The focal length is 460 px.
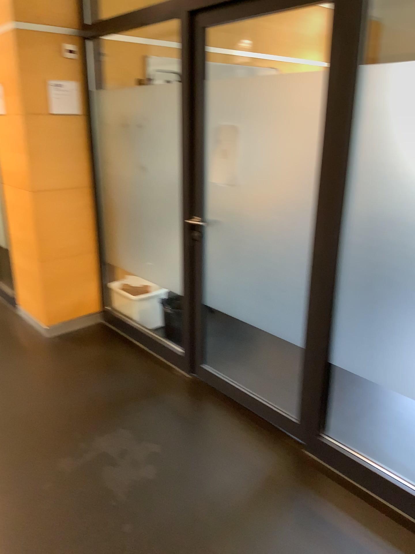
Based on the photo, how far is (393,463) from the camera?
2191 mm

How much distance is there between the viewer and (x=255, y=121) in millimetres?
2152

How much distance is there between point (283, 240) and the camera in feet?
7.01

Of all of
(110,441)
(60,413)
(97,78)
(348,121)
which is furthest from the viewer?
(97,78)

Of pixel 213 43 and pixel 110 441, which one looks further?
pixel 213 43

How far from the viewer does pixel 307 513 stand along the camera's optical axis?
1922 millimetres

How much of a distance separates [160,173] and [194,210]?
545mm

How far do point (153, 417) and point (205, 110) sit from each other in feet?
5.50

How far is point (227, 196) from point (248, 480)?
137 cm

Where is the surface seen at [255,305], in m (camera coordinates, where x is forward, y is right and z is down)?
(2.44, 0.26, 0.18)

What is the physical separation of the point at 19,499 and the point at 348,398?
5.56 ft

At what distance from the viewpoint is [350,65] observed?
1.77m

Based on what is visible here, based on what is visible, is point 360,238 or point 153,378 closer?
point 360,238

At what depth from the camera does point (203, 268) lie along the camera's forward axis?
2.73m

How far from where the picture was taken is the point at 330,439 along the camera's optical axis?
7.21 feet

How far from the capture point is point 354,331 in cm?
197

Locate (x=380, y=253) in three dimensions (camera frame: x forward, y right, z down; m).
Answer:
(1.81, 0.68, -0.07)

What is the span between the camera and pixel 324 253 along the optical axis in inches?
77.5

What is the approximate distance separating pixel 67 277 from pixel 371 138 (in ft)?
8.21

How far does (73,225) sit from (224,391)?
1649 millimetres

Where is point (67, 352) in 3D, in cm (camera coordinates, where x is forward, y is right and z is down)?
(325, -99, 58)

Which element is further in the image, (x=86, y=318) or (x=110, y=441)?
(x=86, y=318)

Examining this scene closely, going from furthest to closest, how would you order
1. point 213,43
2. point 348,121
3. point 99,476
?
point 213,43
point 99,476
point 348,121
